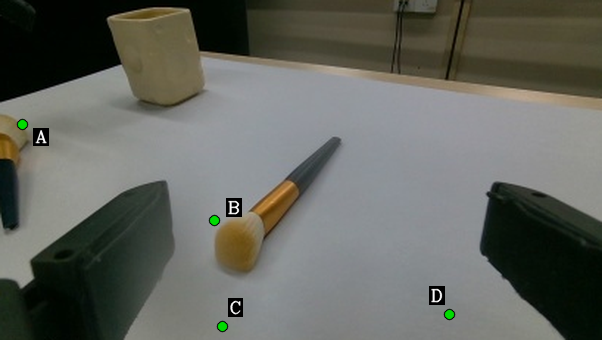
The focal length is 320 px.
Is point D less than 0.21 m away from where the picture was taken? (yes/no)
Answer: yes
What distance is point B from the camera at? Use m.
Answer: About 0.237 m from the camera.
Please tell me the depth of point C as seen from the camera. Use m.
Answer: Point C sits about 0.169 m away.
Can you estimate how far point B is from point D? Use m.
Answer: 0.163 m or so.
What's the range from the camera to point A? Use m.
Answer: Its depth is about 0.400 m.
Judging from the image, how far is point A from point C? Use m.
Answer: Best guess: 0.415 m.
